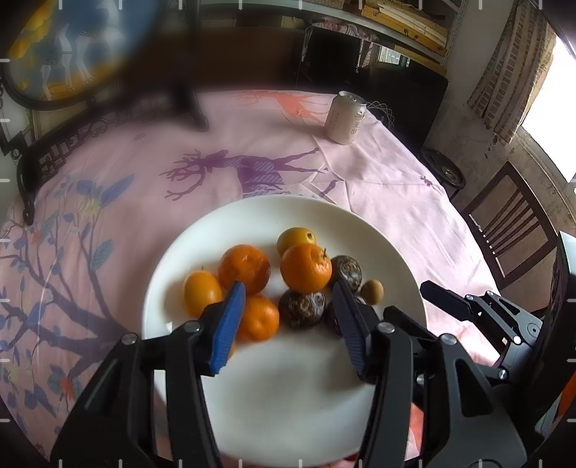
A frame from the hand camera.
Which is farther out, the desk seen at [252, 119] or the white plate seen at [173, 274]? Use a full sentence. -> Of the desk seen at [252, 119] and the white plate seen at [173, 274], the more remote from the camera is the desk.
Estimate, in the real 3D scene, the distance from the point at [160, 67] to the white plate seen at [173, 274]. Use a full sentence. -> Measured in 3D, the distance from the point at [160, 67] to the white plate seen at [173, 274] is 1008 mm.
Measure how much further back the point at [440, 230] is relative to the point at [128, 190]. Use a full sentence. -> The difference in camera distance, the point at [440, 230] minus the point at [128, 190], is 56 mm.
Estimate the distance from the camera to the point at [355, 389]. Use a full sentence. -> The point at [355, 389] is at a depth of 153 mm.
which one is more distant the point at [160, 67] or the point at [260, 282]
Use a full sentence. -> Of the two, the point at [160, 67] and the point at [260, 282], the farther is the point at [160, 67].
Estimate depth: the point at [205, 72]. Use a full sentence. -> The camera depth at the point at [205, 72] is 752 mm.
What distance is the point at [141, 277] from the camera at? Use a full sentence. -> Relative to the camera, the point at [141, 277] sits at a depth of 180 mm.
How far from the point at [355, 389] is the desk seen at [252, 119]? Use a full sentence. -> The distance of the desk seen at [252, 119] from the point at [355, 389] is about 438 mm.
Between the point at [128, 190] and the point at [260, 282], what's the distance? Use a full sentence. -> The distance separating the point at [128, 190] and the point at [260, 282] is roughly 219 mm.
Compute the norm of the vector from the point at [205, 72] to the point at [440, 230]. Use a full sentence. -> The direct distance between the point at [205, 72] and the point at [440, 230] works out to 1028 mm.
